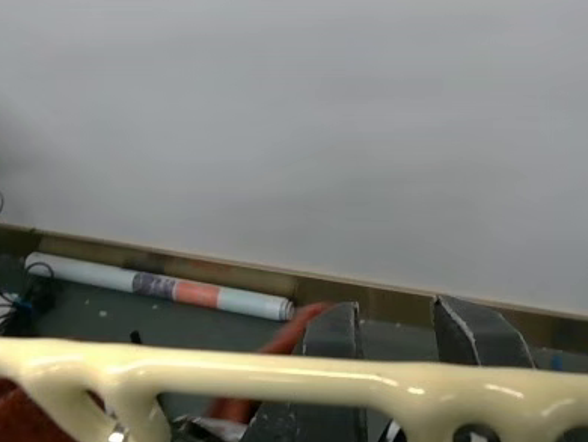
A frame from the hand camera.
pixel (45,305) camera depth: 123 cm
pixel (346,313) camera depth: 10 cm
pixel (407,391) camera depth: 6 cm
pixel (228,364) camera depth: 6 cm
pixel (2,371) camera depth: 7 cm
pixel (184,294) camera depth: 119 cm
